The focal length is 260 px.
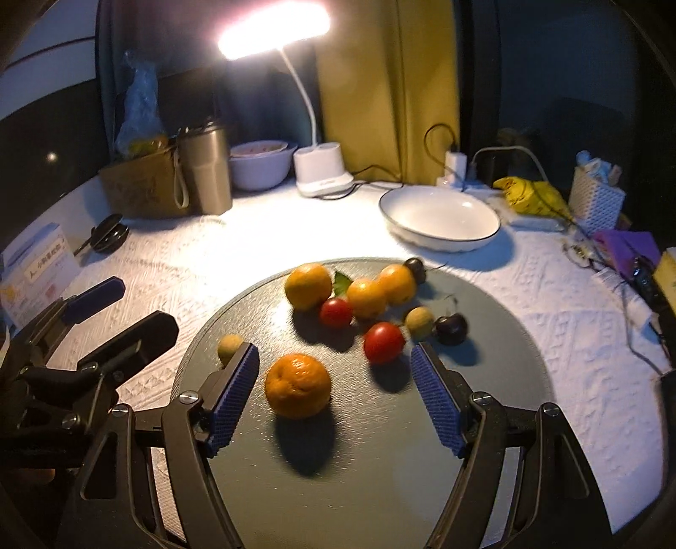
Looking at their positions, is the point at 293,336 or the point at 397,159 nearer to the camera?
the point at 293,336

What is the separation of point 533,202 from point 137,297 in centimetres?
59.1

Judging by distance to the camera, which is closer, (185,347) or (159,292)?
(185,347)

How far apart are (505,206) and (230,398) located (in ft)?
1.534

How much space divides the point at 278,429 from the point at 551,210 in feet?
1.603

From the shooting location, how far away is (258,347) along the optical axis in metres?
0.206

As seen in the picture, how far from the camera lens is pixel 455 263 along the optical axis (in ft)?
0.937

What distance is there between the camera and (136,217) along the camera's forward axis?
1.386ft

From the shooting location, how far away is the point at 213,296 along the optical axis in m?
0.259

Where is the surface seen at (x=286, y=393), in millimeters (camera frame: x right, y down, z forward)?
(-28, 67, 137)

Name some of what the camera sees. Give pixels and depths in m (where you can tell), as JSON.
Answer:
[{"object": "lone mandarin", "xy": [298, 384], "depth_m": 0.139}, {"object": "small yellow fruit", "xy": [418, 321], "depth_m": 0.196}, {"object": "white basket", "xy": [596, 202]}, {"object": "empty white plate", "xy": [439, 217], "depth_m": 0.366}, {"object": "round grey mat", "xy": [514, 373], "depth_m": 0.165}, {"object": "yellow bag", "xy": [532, 196], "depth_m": 0.315}]

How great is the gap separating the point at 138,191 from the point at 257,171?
9.64 inches

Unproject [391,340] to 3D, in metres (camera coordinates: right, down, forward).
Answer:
(0.040, 0.045, 0.177)

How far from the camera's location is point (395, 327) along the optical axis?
0.609ft

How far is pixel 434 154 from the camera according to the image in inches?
17.08

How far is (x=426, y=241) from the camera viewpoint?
0.288 meters

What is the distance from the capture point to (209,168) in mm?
351
